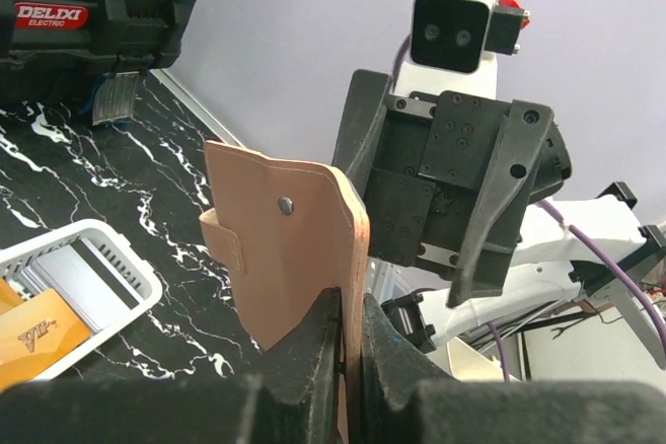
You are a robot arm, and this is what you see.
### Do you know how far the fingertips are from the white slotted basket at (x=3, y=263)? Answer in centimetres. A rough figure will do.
My estimate: 35 centimetres.

